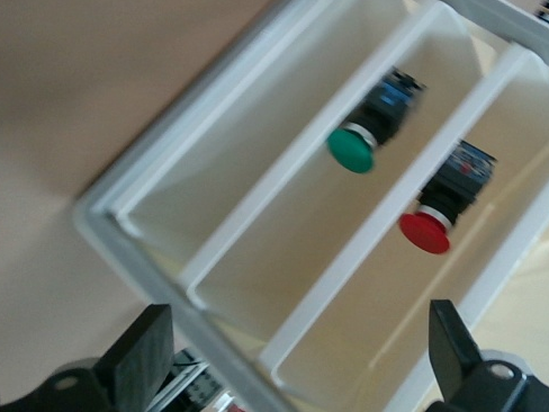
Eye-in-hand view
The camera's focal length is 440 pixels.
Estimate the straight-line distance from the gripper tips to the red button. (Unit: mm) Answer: 152 millimetres.
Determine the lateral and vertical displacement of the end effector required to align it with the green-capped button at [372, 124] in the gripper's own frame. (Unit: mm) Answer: 39 millimetres to the right, then 65 millimetres up.
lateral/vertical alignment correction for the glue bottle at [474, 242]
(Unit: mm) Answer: Glue bottle not found.
